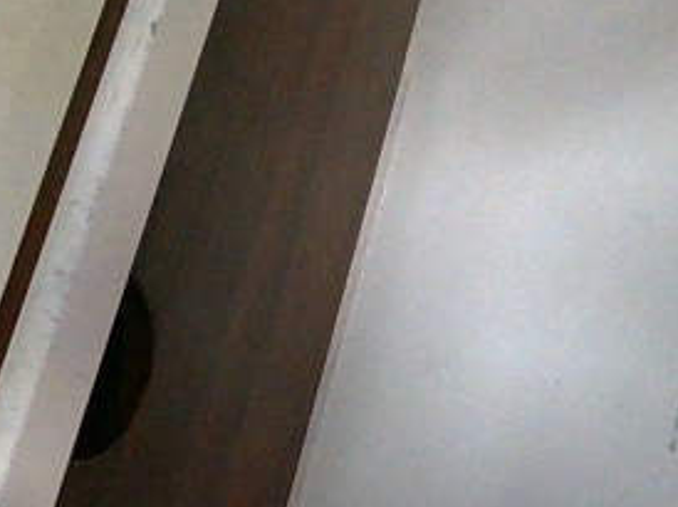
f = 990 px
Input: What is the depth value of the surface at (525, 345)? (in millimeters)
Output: Seen from the camera, the surface at (525, 345) lies at a depth of 285 millimeters.
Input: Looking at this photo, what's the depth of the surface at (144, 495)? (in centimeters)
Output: The range from the camera to the surface at (144, 495) is 21.2 centimeters.
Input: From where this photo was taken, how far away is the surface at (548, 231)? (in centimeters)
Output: Seen from the camera, the surface at (548, 231) lies at a depth of 29.8 centimeters.
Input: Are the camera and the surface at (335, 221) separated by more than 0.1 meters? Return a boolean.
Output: True
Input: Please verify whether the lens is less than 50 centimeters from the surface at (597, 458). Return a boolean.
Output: True
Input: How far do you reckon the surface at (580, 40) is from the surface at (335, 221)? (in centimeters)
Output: The Euclidean distance from the surface at (580, 40) to the surface at (335, 221) measures 9.7 centimeters.
